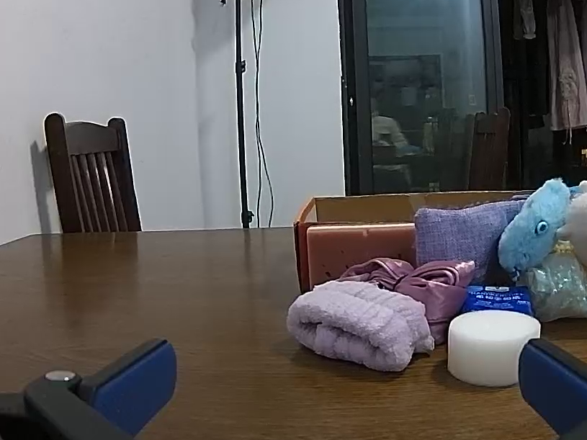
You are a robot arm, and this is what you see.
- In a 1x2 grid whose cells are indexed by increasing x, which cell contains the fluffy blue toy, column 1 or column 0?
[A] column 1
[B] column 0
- [A]
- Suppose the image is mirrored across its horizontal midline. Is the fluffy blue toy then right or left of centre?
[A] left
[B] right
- [B]
